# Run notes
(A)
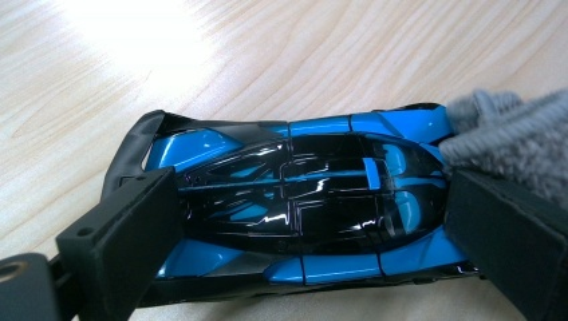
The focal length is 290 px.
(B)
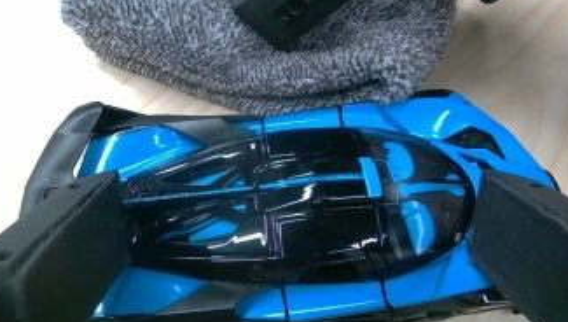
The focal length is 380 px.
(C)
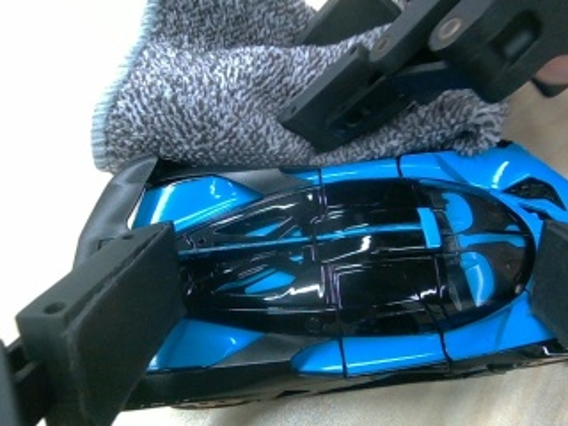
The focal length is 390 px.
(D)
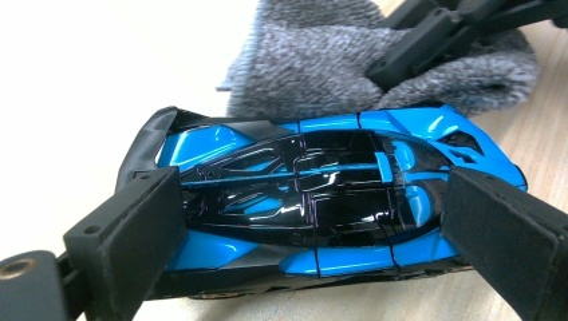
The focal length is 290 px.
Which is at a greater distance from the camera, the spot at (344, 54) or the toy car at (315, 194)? spot at (344, 54)
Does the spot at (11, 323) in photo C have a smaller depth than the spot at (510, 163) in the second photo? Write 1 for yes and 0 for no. 0
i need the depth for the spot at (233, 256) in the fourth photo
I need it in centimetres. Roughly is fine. 9
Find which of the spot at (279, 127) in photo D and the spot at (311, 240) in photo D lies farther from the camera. spot at (279, 127) in photo D
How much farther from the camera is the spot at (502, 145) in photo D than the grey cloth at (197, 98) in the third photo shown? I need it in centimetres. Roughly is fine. 3
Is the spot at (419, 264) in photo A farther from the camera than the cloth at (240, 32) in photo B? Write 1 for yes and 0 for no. 0
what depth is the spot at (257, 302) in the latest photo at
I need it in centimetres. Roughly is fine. 11
